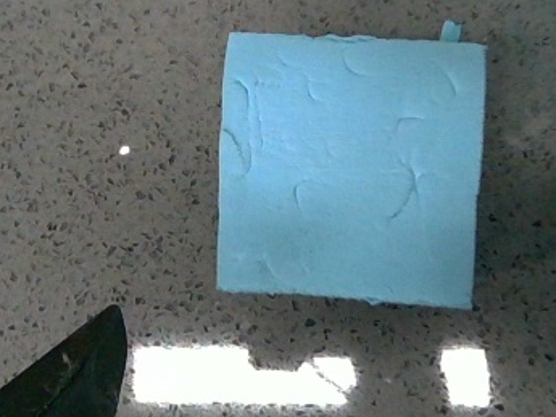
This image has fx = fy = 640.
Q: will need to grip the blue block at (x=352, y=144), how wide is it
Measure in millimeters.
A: 57 mm
